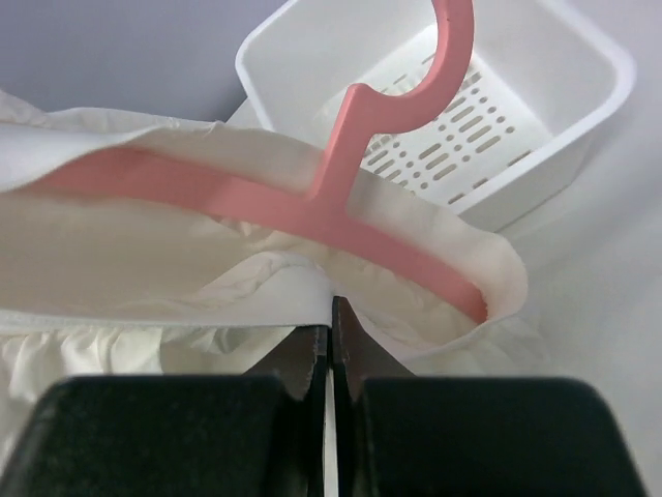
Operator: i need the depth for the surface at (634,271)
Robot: 39.7cm.
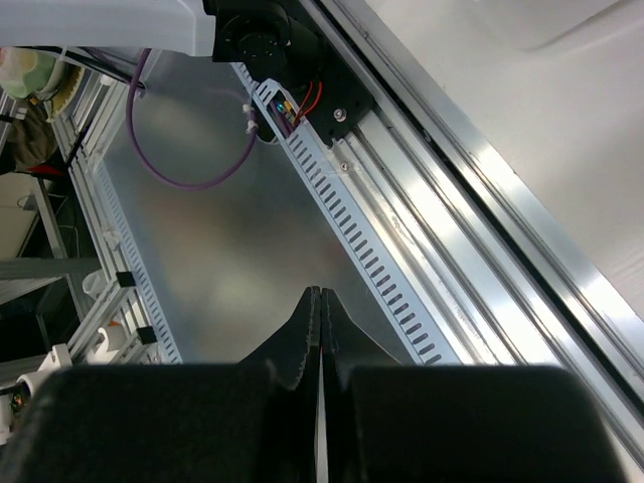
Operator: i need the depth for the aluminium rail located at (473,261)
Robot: 34.5cm.
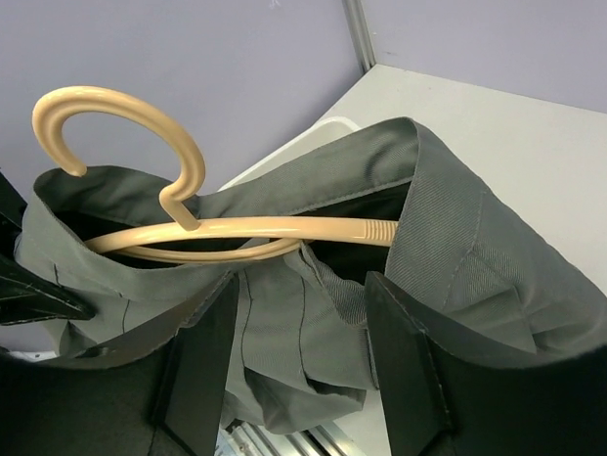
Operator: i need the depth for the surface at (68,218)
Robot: 25.4cm.
